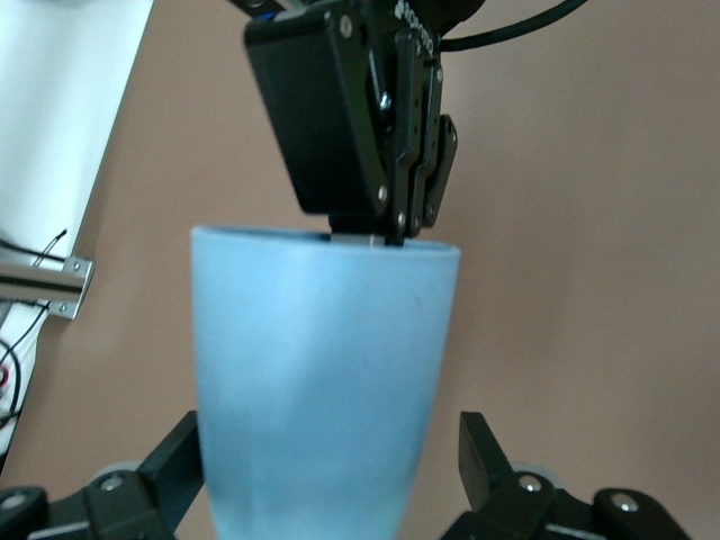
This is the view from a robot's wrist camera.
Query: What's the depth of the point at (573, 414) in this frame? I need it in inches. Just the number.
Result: 19.9
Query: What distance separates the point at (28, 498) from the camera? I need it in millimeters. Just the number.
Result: 98
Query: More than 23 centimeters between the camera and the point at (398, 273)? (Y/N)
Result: N.
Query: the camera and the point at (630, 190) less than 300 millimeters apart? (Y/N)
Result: N.
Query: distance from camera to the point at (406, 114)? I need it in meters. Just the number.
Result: 0.183
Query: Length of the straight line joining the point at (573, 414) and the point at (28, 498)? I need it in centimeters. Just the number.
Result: 53.0
